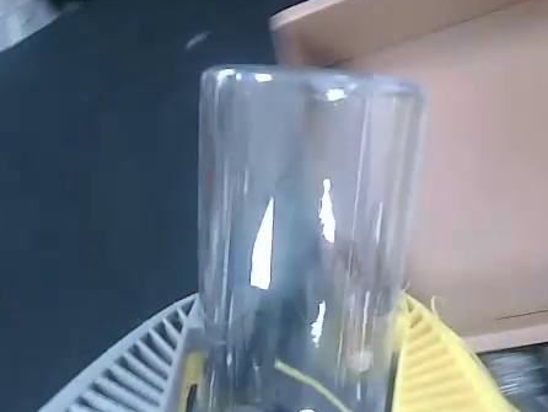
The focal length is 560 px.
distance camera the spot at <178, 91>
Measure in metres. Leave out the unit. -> 0.336
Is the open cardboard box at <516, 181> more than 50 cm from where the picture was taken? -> Nope
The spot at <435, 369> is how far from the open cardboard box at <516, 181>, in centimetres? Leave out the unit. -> 17.1
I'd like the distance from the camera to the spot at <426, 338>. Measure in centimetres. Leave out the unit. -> 13.1
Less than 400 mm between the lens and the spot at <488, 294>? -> Yep
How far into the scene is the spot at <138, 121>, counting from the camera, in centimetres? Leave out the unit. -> 34.1
